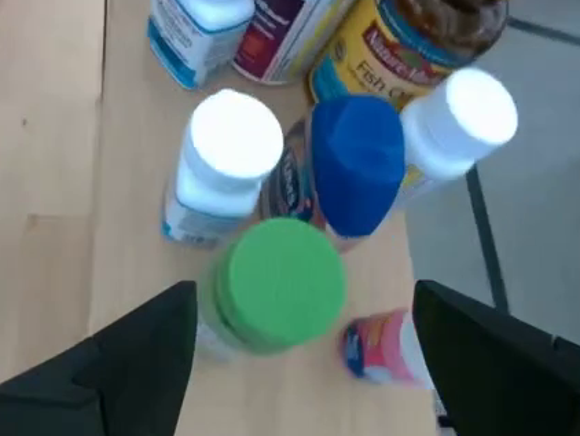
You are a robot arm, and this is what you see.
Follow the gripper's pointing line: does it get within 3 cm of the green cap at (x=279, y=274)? yes
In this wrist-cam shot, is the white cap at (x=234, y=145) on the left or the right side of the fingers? left
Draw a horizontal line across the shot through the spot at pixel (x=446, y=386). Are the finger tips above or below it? above
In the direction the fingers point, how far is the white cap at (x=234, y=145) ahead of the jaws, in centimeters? 8.0 cm
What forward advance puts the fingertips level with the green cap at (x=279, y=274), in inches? 1.4 in
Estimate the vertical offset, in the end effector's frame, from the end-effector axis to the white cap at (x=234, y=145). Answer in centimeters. up 2.2 cm
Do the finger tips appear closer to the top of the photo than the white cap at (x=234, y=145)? no
